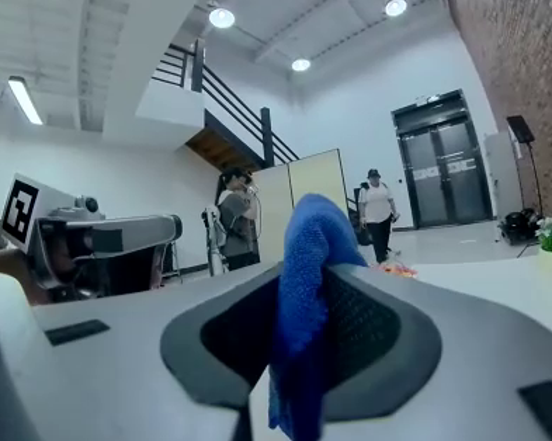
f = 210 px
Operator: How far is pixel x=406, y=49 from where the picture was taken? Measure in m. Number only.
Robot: 3.81
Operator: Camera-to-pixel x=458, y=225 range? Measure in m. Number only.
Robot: 4.31
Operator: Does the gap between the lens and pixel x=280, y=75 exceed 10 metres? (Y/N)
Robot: N
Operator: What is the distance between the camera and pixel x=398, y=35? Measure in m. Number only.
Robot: 3.80
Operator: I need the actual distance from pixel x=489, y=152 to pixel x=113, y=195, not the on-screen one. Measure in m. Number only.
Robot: 7.24
